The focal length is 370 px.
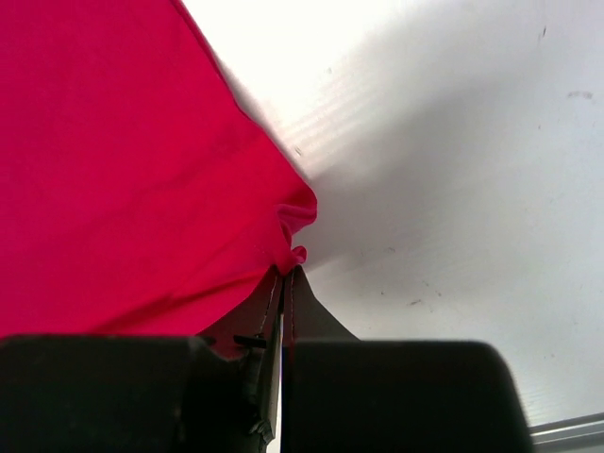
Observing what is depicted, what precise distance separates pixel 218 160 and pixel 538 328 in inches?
7.49

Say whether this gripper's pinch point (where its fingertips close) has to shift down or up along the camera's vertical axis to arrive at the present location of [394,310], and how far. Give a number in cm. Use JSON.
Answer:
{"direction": "down", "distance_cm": 2.7}

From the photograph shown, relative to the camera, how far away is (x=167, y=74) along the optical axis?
5.96 inches

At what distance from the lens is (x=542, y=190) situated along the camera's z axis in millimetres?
162

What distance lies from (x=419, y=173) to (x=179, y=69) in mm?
111

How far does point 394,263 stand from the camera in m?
0.19

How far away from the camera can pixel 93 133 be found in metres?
0.17

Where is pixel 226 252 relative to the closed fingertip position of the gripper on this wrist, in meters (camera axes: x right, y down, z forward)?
(-0.032, -0.006, 0.041)

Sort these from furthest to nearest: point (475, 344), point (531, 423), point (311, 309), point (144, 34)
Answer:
point (531, 423)
point (144, 34)
point (311, 309)
point (475, 344)

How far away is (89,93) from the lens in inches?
6.24

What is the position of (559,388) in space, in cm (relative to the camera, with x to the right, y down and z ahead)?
(15.5, 9.4, 22.0)

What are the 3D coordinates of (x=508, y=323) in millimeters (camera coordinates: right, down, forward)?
(112, 50, 200)

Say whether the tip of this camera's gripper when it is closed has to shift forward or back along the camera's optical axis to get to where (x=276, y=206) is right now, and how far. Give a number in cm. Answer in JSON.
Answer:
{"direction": "forward", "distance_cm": 2.5}

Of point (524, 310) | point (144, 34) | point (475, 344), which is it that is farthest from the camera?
point (524, 310)

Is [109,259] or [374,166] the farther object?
[109,259]

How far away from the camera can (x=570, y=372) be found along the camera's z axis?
213 mm

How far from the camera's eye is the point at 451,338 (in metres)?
0.21

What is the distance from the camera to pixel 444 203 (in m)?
0.17

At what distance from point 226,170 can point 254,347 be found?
0.12 m

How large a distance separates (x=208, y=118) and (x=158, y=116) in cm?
2.2

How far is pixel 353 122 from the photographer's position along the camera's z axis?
0.16 m

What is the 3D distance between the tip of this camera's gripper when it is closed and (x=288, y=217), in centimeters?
3.6

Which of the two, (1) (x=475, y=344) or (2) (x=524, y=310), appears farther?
(2) (x=524, y=310)

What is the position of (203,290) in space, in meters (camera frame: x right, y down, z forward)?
(-0.055, 0.032, 0.204)

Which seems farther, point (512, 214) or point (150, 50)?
point (512, 214)

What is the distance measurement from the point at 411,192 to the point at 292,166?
56mm

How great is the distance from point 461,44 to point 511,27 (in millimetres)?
18
